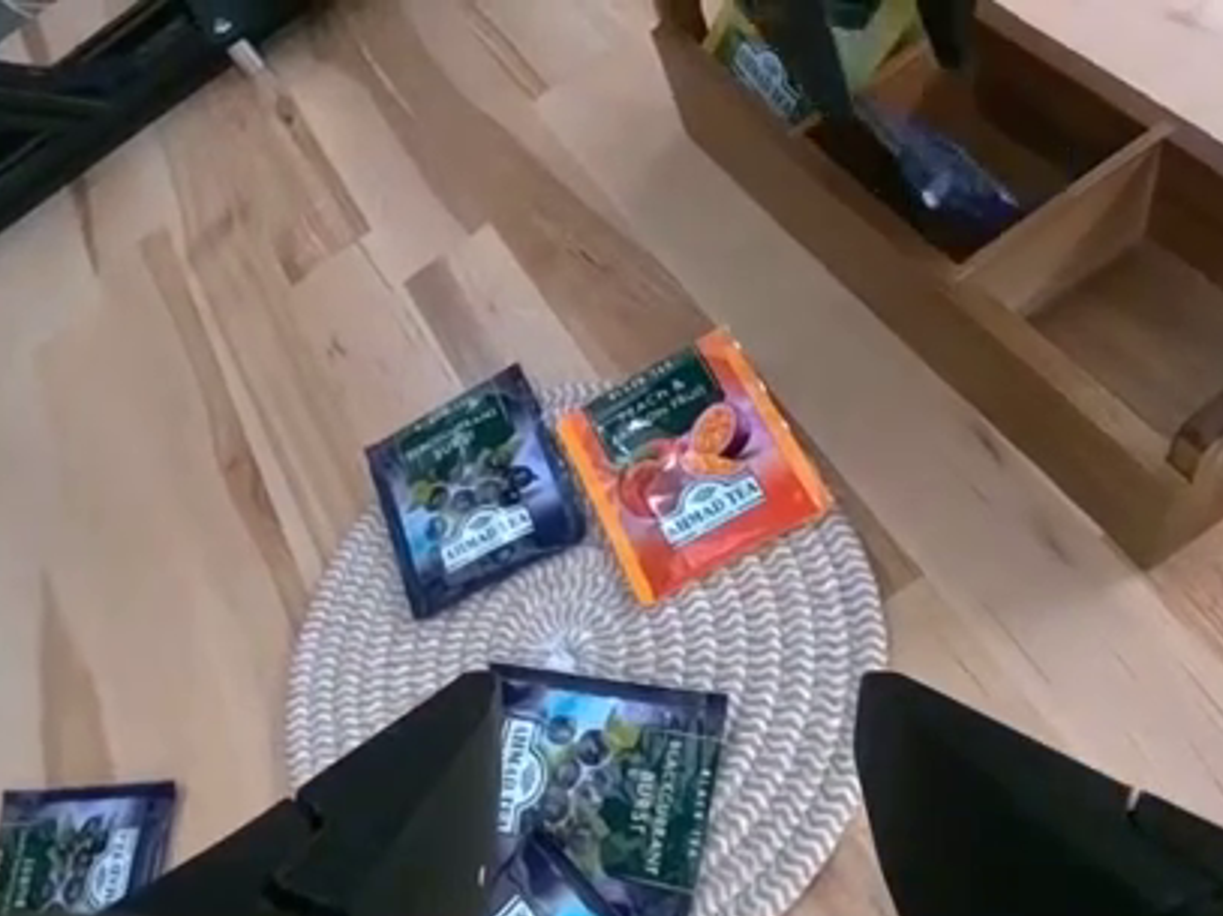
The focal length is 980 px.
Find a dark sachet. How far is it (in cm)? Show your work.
Location: (470, 470)
Edge pixels: (389, 531), (553, 449)
Apparent size = √((553 − 389)² + (531 − 449)²) = 183 px
True size ≈ 6.4 cm
Depth = focal length × true size / apparent size = 980 × 6.4 / 183 = 34.3 cm
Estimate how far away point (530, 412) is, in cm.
33.9
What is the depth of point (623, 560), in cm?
30.5
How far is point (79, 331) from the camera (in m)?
0.469
